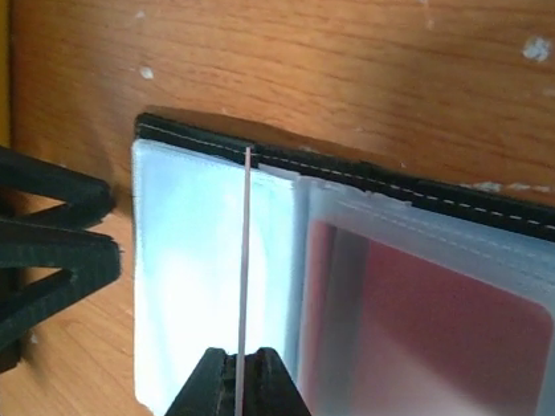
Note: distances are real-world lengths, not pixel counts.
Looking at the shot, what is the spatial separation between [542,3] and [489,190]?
0.111 ft

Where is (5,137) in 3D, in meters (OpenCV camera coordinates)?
(-0.129, -0.034, 0.236)

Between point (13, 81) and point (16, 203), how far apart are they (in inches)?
2.39

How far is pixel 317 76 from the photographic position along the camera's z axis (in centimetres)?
12.2

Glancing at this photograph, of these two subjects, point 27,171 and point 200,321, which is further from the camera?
point 27,171

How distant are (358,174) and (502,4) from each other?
4.3 centimetres

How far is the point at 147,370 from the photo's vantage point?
174 millimetres

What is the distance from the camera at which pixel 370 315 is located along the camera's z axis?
0.386 feet

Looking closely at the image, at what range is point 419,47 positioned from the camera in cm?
10.4

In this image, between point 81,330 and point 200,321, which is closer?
point 200,321

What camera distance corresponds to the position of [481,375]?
10.4 centimetres

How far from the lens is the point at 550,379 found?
0.314 ft

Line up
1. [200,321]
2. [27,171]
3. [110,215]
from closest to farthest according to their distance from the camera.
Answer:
1. [200,321]
2. [27,171]
3. [110,215]

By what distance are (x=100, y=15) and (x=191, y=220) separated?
0.284ft

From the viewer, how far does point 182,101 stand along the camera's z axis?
155 mm

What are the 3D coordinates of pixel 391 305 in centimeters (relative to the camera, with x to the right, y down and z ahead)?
(2.4, 2.1, 11.4)

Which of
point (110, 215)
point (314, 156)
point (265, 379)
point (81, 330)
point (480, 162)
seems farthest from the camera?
point (81, 330)

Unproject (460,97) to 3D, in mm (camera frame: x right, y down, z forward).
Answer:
(35, -21, 101)

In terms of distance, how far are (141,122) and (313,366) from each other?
91 millimetres

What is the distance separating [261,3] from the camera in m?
0.128

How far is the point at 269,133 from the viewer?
13.5 centimetres

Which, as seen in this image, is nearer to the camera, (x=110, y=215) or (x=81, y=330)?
(x=110, y=215)

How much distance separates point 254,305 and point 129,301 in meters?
0.083
